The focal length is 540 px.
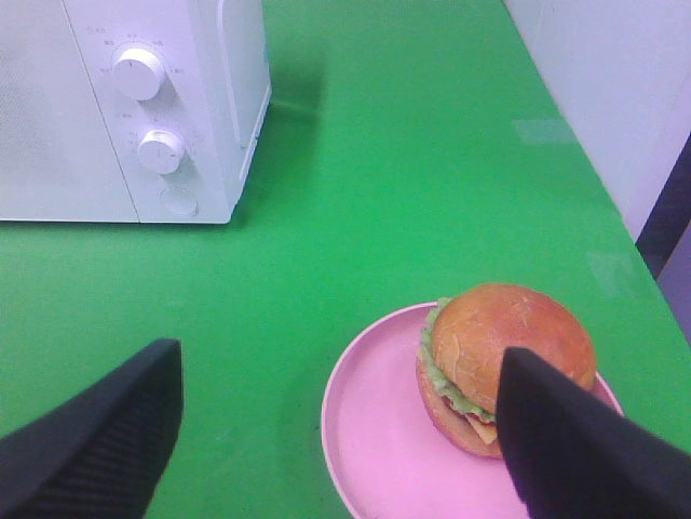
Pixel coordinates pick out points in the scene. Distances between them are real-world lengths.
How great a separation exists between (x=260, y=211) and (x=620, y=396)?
37.2cm

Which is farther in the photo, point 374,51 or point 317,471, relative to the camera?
point 374,51

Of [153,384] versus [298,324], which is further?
[298,324]

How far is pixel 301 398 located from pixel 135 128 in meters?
0.269

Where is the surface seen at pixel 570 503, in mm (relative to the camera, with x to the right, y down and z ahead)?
(39, 46, 95)

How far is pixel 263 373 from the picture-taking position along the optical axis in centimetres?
43.2

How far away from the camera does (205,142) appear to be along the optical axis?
477mm

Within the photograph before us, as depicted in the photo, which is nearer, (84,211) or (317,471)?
(317,471)

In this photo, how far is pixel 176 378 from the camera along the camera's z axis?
0.359ft

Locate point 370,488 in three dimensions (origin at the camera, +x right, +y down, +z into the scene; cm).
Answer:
(1.7, 16.6, 36.5)

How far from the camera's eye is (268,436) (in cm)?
39.4

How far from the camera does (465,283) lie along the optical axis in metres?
0.501

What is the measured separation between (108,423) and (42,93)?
0.454 metres

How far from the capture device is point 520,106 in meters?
0.729

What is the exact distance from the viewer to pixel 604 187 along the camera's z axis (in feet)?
1.979

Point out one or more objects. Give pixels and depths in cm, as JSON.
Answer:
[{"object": "pink plate", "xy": [378, 443], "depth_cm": 38.8}, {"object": "burger", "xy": [476, 341], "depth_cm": 34.2}]

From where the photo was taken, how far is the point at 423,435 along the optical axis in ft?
1.293

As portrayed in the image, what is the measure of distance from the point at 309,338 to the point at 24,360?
0.231 metres
